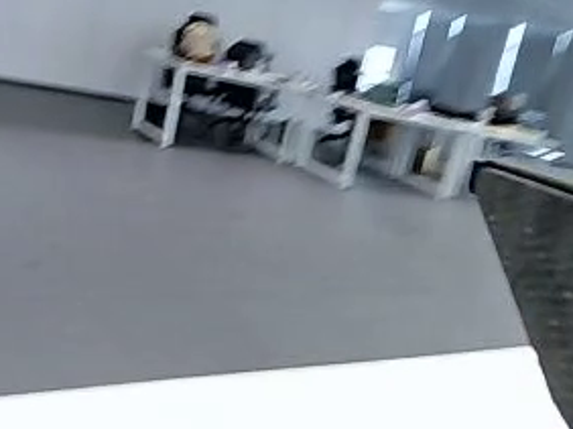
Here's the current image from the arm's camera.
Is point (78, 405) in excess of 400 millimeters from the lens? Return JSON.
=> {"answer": true}
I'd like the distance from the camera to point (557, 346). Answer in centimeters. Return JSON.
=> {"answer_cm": 8.2}
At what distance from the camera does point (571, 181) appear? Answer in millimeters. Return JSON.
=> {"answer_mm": 82}
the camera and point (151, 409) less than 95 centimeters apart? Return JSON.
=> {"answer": true}
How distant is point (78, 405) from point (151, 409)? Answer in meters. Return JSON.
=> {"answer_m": 0.066}
